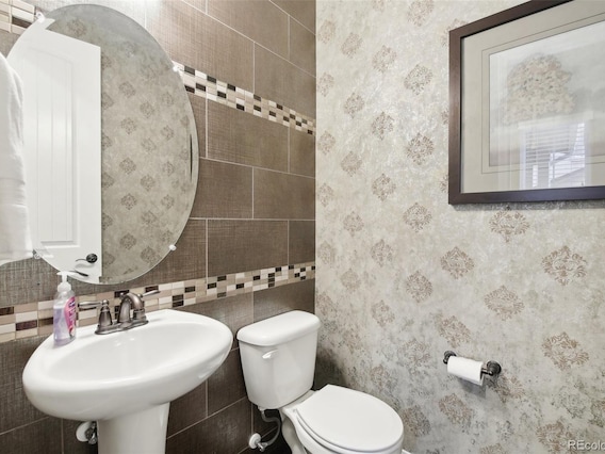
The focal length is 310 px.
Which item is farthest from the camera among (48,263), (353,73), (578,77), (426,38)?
(353,73)

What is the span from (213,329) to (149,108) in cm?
83

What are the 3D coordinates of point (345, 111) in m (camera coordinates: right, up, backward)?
(0.23, 0.63, -1.71)

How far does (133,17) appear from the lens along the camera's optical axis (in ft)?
3.51

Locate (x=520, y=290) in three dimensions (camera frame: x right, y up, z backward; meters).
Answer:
(0.83, -0.24, -1.22)

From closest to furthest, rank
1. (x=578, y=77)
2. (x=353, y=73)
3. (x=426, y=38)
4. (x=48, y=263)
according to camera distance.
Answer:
(x=48, y=263) < (x=578, y=77) < (x=426, y=38) < (x=353, y=73)

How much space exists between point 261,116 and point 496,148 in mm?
1029

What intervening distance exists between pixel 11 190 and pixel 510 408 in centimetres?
173

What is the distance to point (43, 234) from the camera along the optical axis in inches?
35.3

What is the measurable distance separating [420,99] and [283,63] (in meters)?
0.71

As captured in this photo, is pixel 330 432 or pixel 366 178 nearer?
pixel 330 432

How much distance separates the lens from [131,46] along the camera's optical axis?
3.55 feet

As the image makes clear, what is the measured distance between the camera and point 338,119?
5.73ft

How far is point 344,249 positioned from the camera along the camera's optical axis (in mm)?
1723

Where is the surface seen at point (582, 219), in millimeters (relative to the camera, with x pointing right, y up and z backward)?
(970, 28, -1111)

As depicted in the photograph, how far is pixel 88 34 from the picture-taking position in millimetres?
986

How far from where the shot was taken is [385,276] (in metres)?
1.56

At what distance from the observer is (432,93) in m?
1.41

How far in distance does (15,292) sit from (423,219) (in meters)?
1.47

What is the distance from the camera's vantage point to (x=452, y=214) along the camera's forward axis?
53.8 inches

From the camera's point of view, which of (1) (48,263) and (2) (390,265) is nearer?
(1) (48,263)

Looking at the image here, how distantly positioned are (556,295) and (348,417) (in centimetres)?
89

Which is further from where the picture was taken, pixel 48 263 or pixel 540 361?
pixel 540 361
